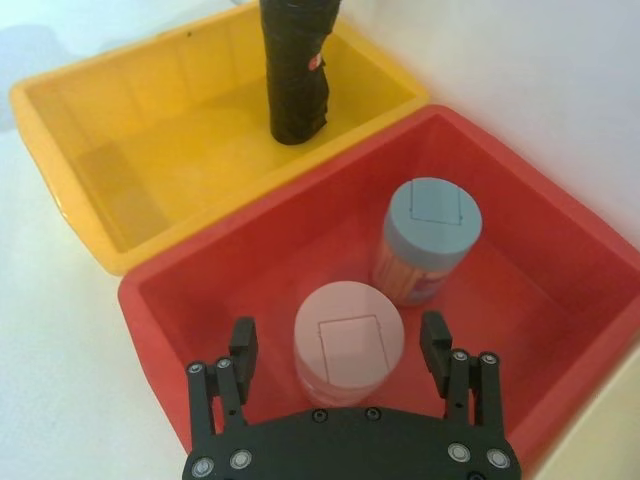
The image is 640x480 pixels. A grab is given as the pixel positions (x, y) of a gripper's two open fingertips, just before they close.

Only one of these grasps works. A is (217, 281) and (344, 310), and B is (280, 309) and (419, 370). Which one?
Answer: B

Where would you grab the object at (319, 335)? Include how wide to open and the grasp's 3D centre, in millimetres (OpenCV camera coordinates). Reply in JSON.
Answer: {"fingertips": [[278, 325], [411, 374]], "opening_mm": 72, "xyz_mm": [12, 57, 203]}

